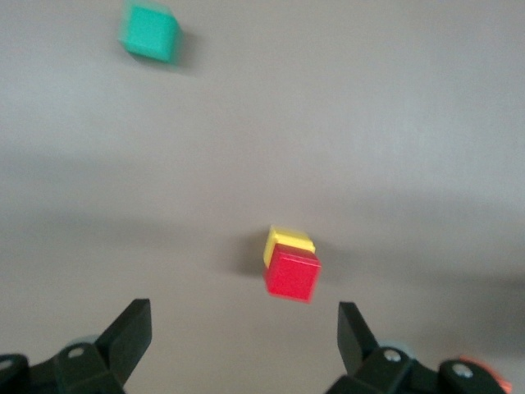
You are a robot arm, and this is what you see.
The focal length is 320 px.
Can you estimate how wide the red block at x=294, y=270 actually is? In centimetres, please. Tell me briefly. The width across the red block at x=294, y=270 works out to 5.7 cm.
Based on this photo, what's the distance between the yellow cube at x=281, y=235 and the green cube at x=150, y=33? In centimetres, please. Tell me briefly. Straight-line distance, the yellow cube at x=281, y=235 to the green cube at x=150, y=33: 28.3 cm.
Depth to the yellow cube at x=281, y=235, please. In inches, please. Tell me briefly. The yellow cube at x=281, y=235 appears at a camera distance of 16.3 in.
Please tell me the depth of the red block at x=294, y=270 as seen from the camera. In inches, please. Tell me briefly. Along the camera's viewing axis, the red block at x=294, y=270 is 13.7 in out.
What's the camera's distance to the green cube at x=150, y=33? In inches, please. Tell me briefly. The camera is separated from the green cube at x=150, y=33 by 13.8 in.
